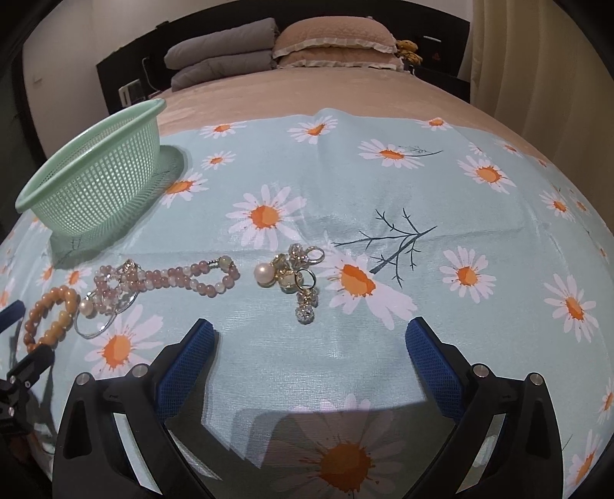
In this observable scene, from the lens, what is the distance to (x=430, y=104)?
0.365 metres

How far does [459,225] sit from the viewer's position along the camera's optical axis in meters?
0.142

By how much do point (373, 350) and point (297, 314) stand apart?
4.1 centimetres

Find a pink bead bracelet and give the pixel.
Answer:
(173, 280)

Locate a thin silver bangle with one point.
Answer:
(96, 326)

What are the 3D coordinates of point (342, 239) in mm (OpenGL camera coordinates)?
(23, 10, -145)

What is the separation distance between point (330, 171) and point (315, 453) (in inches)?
7.37

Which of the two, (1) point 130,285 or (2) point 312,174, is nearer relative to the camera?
(1) point 130,285

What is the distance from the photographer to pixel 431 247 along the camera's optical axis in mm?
136

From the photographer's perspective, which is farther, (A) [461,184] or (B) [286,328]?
(A) [461,184]

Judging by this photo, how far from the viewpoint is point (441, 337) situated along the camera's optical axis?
99mm

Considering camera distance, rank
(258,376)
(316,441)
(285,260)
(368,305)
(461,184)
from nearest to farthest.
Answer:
(316,441) < (258,376) < (368,305) < (285,260) < (461,184)

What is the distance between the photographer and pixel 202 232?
15.3cm

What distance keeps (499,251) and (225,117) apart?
0.387m

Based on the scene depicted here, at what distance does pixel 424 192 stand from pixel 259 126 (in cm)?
21.5

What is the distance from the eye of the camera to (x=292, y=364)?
0.316ft

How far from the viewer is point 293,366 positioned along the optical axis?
0.095 metres

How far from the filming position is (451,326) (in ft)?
0.336

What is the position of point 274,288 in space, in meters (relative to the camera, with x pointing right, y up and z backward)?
(-0.017, -0.018, -0.125)
